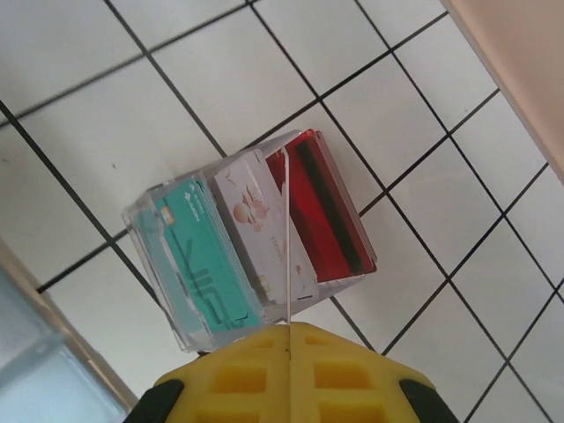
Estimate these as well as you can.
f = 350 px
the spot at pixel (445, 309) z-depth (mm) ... 309
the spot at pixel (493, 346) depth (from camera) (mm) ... 320
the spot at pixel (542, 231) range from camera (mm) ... 364
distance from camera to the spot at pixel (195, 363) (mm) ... 70
